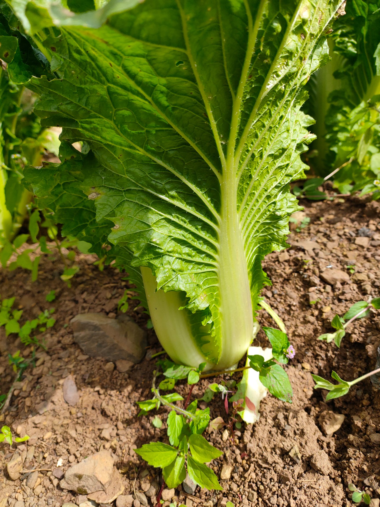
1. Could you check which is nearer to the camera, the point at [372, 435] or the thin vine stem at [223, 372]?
point at [372, 435]
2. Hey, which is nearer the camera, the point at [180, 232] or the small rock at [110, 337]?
point at [180, 232]
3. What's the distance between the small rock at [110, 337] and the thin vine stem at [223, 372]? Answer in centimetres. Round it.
14
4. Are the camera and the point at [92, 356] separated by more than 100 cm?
No
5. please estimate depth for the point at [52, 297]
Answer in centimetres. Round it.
60
